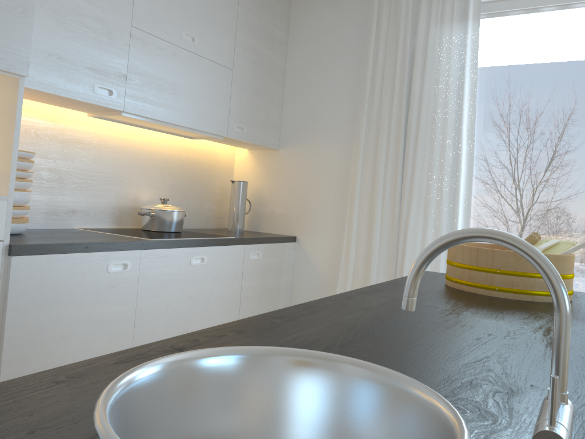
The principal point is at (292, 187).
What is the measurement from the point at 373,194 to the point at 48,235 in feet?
6.01

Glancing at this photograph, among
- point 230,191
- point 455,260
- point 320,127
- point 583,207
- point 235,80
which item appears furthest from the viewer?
point 230,191

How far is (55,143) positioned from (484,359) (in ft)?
7.73

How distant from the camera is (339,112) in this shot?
340cm

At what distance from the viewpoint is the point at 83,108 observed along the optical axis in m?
2.44

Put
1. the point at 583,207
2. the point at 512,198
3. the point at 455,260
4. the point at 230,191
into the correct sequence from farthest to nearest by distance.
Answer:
1. the point at 230,191
2. the point at 512,198
3. the point at 583,207
4. the point at 455,260

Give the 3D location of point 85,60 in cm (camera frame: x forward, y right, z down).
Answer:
(223, -91, -56)

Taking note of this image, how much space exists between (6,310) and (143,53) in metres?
1.35

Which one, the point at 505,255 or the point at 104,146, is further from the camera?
the point at 104,146

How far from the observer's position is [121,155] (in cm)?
291

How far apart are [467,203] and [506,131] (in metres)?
0.49

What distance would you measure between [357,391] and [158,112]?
2.16 m

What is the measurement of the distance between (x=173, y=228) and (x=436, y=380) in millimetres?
2391

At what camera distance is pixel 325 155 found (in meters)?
3.43

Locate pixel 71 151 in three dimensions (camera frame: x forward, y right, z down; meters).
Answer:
(2.63, -1.15, -0.19)

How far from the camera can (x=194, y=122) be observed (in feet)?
9.36

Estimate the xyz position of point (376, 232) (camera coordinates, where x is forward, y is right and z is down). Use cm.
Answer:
(310, 51, 27)

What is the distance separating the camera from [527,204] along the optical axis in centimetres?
286

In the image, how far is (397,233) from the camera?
3.05m

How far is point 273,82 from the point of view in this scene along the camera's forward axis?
11.6 ft

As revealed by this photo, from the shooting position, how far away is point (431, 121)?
300cm

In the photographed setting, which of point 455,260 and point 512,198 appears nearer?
point 455,260

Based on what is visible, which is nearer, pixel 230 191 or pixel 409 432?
pixel 409 432
